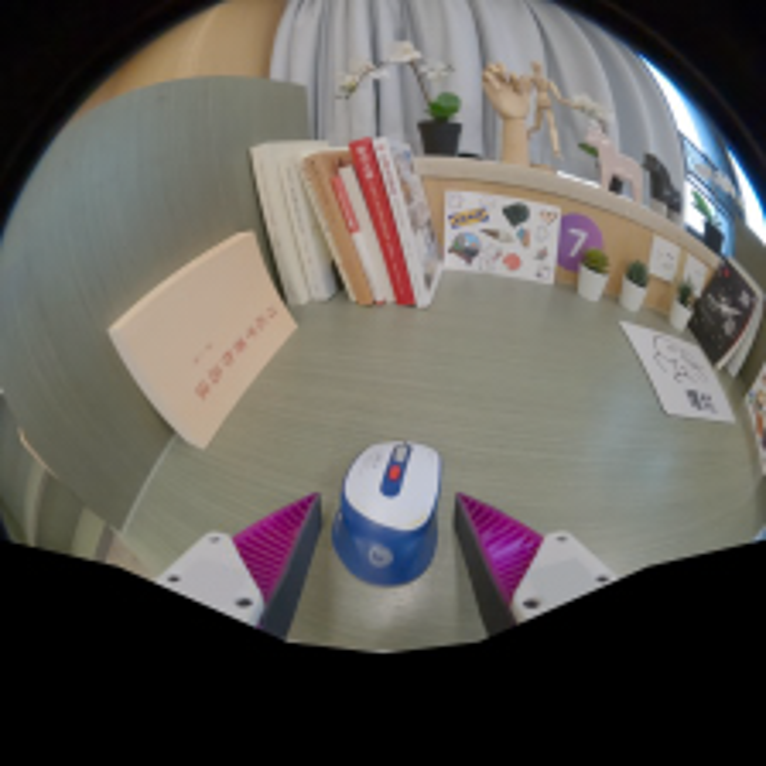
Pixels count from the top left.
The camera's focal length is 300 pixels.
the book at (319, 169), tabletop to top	21.9 centimeters
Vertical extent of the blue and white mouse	4.3 centimeters
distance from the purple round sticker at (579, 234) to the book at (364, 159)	39.3 centimeters
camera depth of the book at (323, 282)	42.3 centimeters
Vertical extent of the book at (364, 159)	22.5 centimeters
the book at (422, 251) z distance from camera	38.3 centimeters
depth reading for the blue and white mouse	15.8 centimeters
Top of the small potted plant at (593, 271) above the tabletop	8.7 centimeters
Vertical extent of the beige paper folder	13.8 centimeters
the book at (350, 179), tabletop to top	19.5 centimeters
